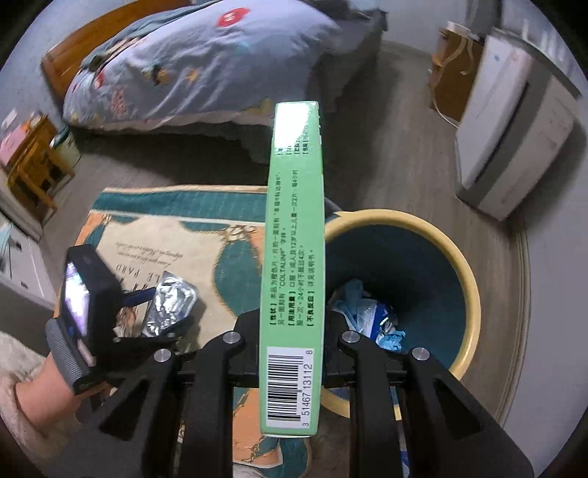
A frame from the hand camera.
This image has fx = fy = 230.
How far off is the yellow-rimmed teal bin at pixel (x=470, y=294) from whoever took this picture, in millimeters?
219
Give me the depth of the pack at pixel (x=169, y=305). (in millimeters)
242
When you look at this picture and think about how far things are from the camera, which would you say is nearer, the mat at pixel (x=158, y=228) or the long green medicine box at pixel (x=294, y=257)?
long green medicine box
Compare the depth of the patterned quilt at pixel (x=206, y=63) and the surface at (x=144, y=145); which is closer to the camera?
patterned quilt at pixel (x=206, y=63)
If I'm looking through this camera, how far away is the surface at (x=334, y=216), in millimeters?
287
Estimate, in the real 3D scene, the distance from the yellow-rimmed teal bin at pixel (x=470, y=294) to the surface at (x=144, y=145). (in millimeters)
1286
